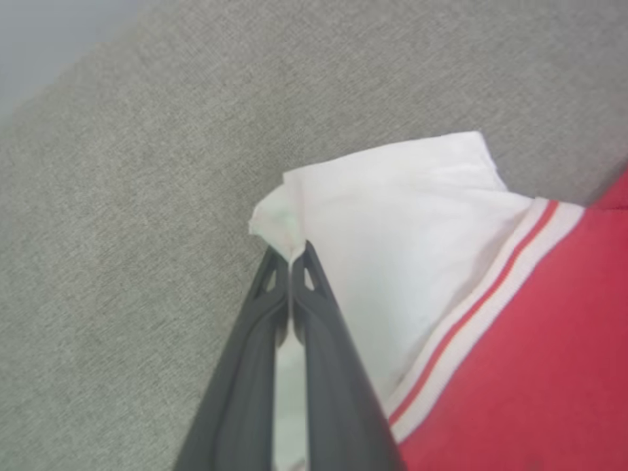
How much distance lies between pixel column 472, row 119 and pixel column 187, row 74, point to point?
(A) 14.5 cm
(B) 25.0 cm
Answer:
A
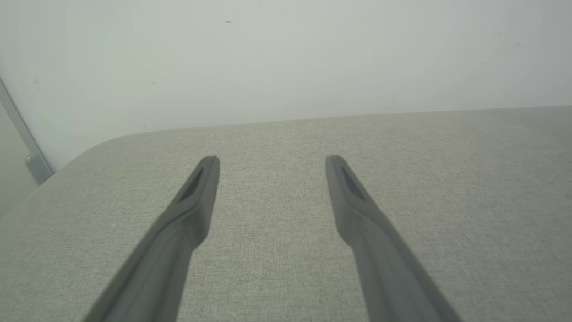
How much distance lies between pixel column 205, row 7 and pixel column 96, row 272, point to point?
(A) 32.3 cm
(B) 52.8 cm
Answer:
B
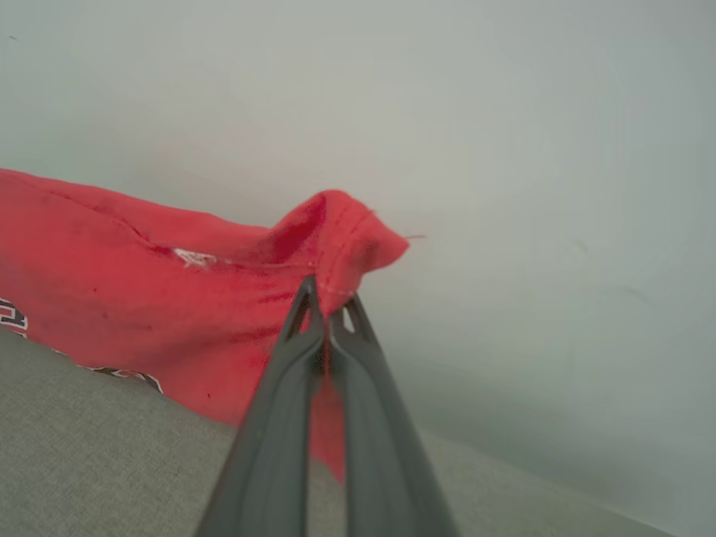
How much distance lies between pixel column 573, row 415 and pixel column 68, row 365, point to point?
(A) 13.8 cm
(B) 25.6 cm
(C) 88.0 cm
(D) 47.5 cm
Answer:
D
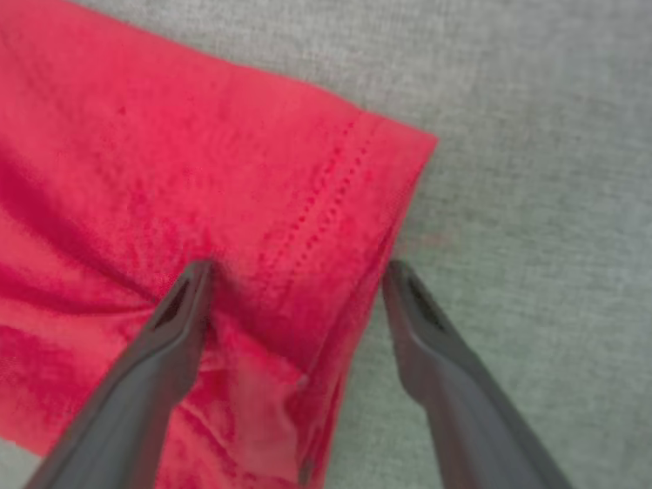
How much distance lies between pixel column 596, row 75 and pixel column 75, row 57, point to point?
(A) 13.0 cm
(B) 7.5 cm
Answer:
A
